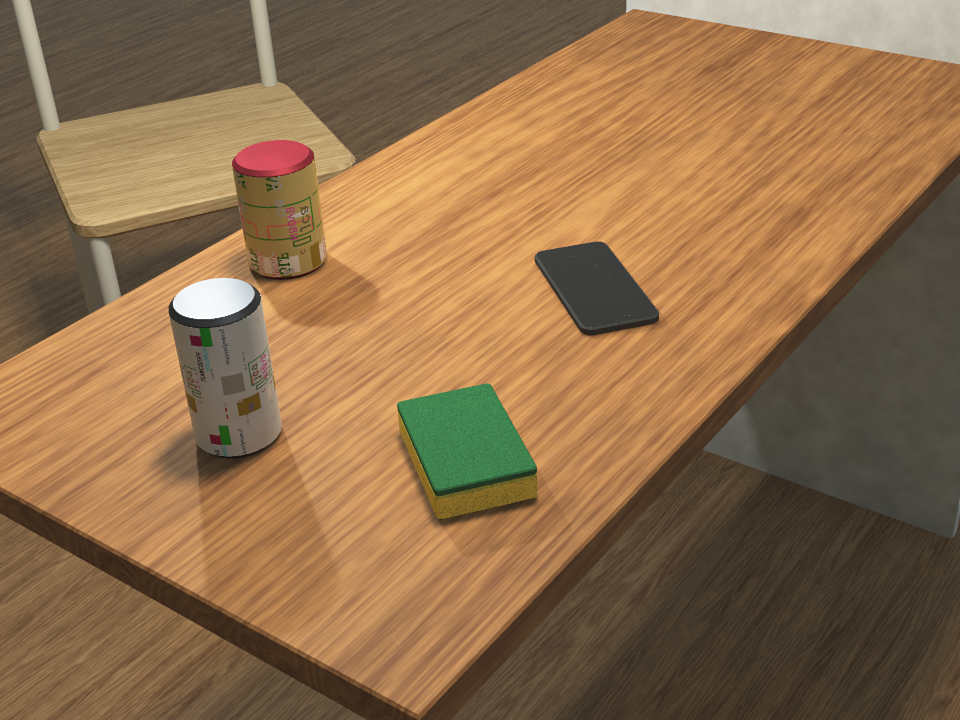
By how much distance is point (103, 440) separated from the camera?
1003 mm

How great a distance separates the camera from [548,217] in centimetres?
128.2

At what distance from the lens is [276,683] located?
1.73 metres

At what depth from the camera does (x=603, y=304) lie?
3.676ft

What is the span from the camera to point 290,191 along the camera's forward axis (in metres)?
1.15

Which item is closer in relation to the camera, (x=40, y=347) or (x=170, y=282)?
(x=40, y=347)

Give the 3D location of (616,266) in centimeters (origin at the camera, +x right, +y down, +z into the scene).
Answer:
(12.3, -8.4, 117.5)

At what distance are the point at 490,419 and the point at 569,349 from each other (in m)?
0.15

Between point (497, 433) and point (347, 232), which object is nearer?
point (497, 433)

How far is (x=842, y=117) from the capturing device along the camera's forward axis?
1.45 meters

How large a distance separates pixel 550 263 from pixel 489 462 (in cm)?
32.4

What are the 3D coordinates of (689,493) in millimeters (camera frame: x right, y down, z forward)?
(325, 207, 2019)

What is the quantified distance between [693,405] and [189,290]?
1.276ft

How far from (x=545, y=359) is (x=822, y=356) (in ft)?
3.05

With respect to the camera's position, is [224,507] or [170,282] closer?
[224,507]

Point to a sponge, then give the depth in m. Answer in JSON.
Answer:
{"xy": [466, 451], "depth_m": 0.922}

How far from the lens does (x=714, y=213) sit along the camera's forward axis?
1271mm

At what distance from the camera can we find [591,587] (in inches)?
72.98
